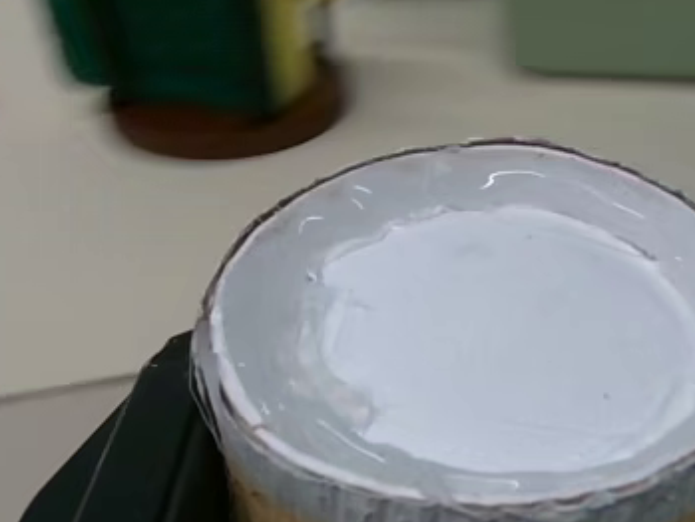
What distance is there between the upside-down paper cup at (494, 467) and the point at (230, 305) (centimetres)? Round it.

3 centimetres

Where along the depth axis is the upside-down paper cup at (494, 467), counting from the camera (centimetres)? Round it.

6 centimetres

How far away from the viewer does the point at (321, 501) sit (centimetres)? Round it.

6 centimetres

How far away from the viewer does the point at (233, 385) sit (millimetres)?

65 millimetres

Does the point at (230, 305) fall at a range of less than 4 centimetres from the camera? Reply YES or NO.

NO

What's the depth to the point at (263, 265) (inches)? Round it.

3 inches

